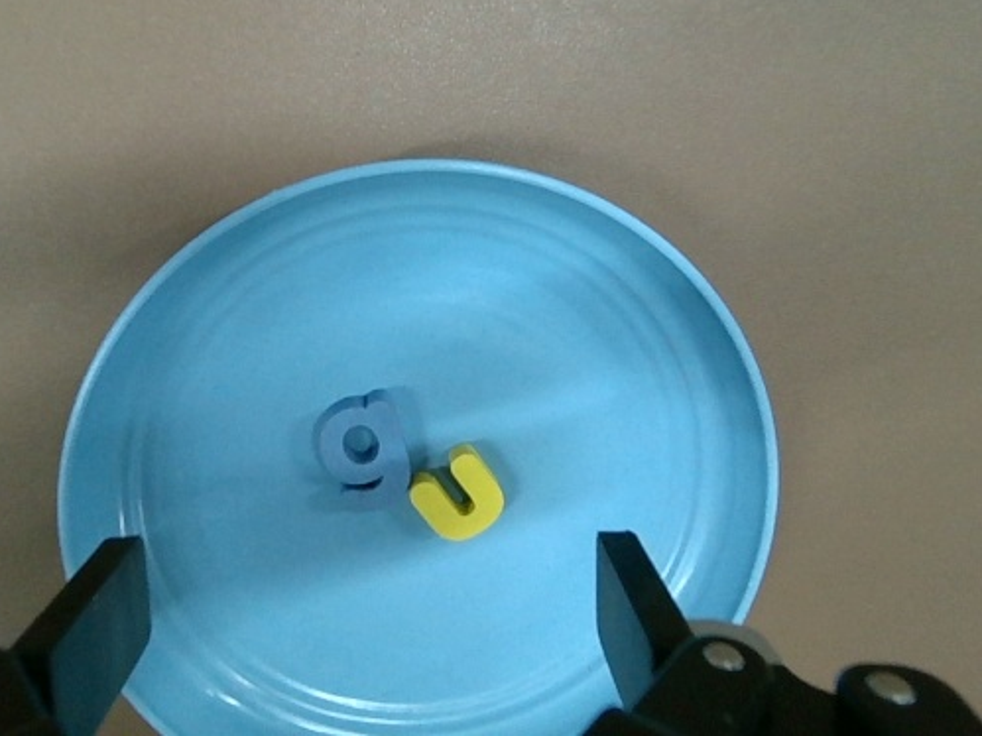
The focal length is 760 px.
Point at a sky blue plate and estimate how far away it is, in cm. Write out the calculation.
Pixel: (636, 325)
Edge pixels: (63, 447), (776, 447)
Span in pixels = 776 - 63 = 713 px
Real span ≈ 19.2 cm
Distance = focal length · real span / span in pixels = 760 · 19.2 / 713 = 20.5 cm
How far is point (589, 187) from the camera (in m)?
0.220
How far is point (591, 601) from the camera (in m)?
0.236
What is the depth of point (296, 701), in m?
0.231
